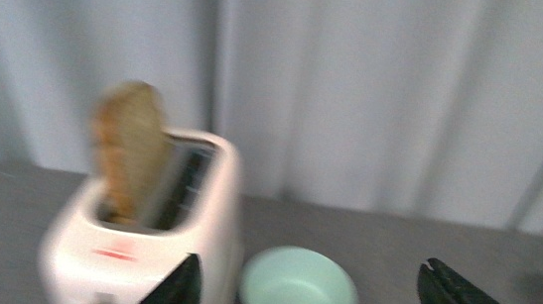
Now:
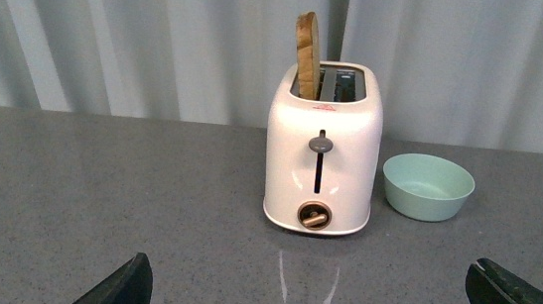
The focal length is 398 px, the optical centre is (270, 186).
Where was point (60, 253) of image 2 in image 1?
out of view
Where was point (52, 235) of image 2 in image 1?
out of view
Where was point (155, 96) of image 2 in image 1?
[2, 134]
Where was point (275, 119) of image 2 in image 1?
[51, 263]
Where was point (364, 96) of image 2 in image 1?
[195, 217]
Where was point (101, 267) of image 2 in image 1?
out of view
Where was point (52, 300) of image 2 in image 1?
out of view
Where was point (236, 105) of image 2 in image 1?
hidden
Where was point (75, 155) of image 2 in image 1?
out of view
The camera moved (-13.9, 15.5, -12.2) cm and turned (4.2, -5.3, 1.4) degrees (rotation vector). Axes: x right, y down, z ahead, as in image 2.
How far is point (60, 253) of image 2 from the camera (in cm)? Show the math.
In image 1: out of view, so can't triangulate
Estimated depth ≈ 45.5 cm
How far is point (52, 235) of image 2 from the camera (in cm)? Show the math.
In image 1: out of view, so can't triangulate
Estimated depth ≈ 48.5 cm
